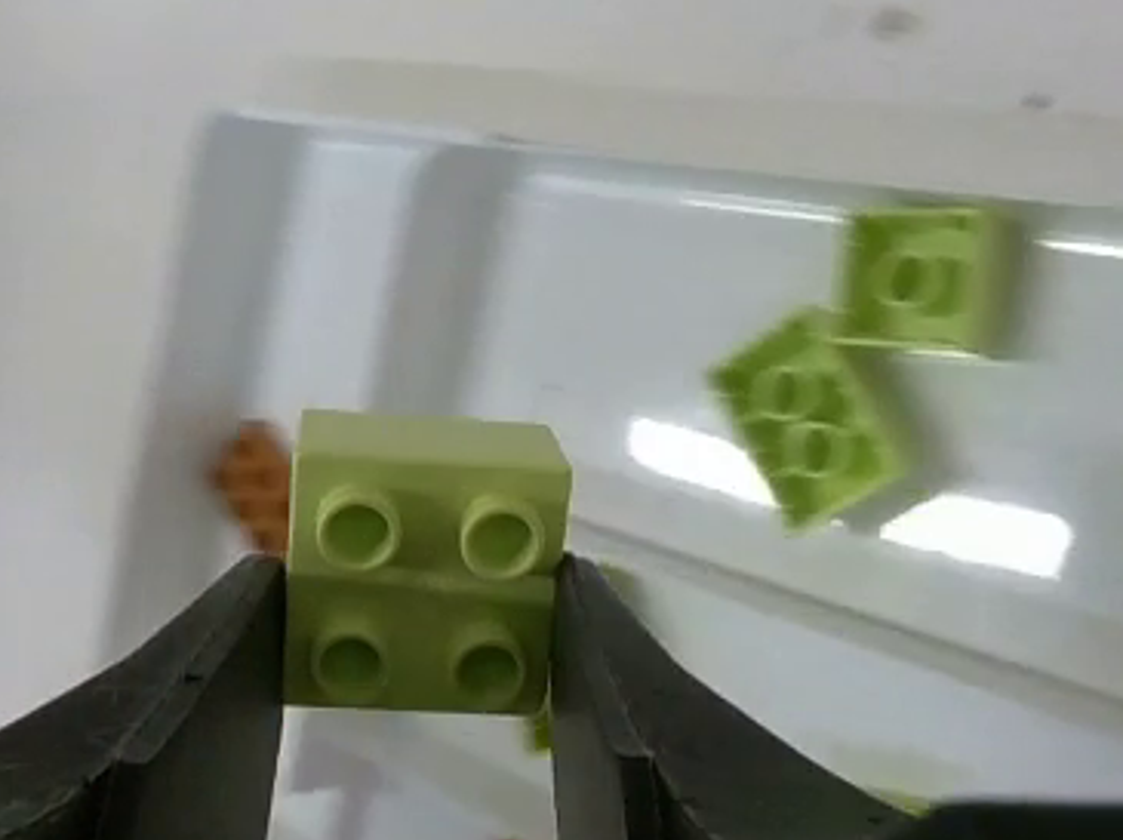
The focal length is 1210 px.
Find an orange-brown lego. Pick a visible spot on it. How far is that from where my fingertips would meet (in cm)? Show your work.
Where the fingertips would meet: at (416, 586), depth ≈ 14.9 cm
Orange-brown lego: at (256, 469), depth ≈ 43.5 cm
Ahead = object depth - fingertip depth = 43.5 - 14.9 = 28.6 cm
Right of the fingertips ≈ -6.9 cm
Down from the fingertips ≈ -0.5 cm
Distance = √(ahead² + right² + down²) = √(28.6² + (-6.9)² + (-0.5)²) = 29.4 cm
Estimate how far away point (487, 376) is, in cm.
37.7
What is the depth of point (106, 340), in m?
0.519
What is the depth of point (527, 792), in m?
0.358
